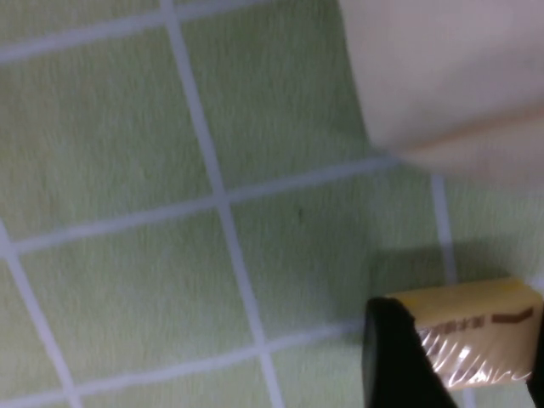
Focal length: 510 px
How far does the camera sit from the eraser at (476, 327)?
11.0 cm.

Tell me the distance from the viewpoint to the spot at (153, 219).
12.4 cm.

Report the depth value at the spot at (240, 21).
11.2 cm.

